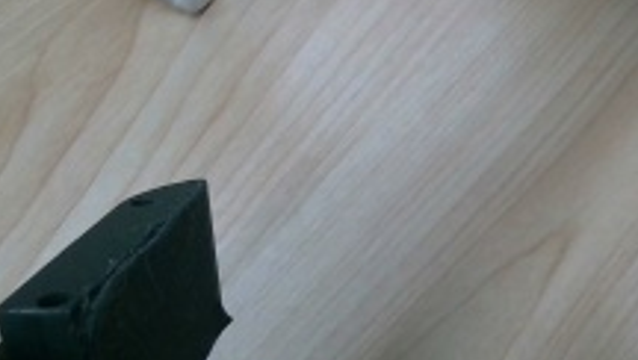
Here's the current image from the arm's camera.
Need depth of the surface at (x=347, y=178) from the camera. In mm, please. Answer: I'd estimate 146 mm.
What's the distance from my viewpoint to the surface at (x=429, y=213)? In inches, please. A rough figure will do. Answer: Approximately 5 in.
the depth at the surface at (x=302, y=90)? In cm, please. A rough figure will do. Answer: About 16 cm.
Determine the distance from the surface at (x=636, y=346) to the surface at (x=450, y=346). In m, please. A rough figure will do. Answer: My estimate is 0.04 m.
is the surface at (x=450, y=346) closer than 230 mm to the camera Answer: Yes
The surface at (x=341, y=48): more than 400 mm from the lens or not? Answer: No
